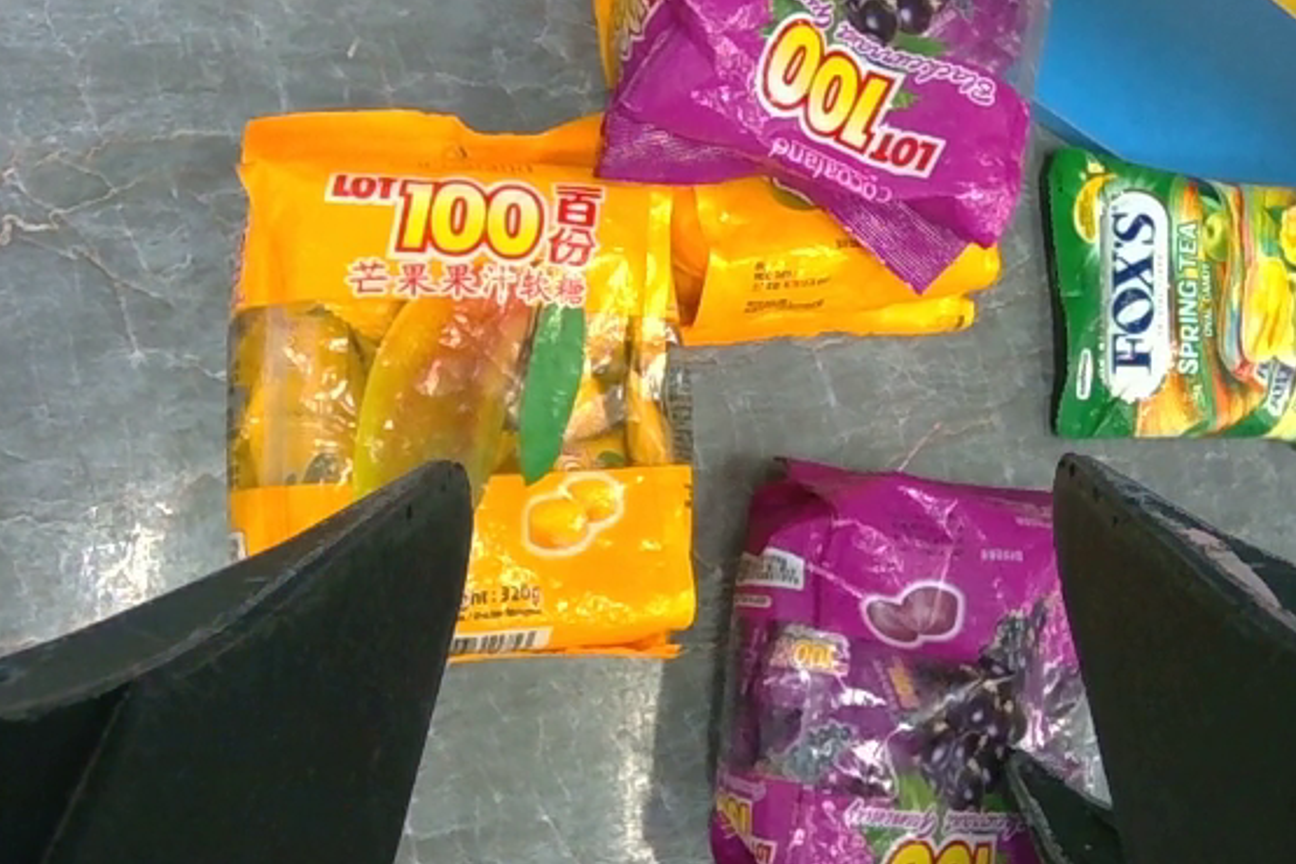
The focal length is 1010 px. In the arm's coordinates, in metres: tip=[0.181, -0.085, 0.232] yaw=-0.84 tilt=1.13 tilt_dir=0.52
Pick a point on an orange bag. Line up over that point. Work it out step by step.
Orange bag: at (444, 358)
Where the gripper would land: (540, 525)
Offset right in the image ~ -0.031 m
Offset up in the image ~ 0.046 m
Image right, in the arm's axes = (cos(yaw), sin(yaw)) = (cos(-0.84), sin(-0.84)) = (0.667, -0.745)
Image up, in the arm's axes = (-sin(yaw), cos(yaw)) = (0.745, 0.667)
Move = offset right * image right + offset up * image up = -0.031 * (0.667, -0.745) + 0.046 * (0.745, 0.667) = (0.014, 0.054) m
Goal = tip + move = (0.181, -0.085) + (0.014, 0.054) = (0.195, -0.031) m
Distance to move = sqrt(0.014**2 + 0.054**2) = 0.056 m
Lined up before moving (within 0.02 m)? 0.056 >= 0.02, so no
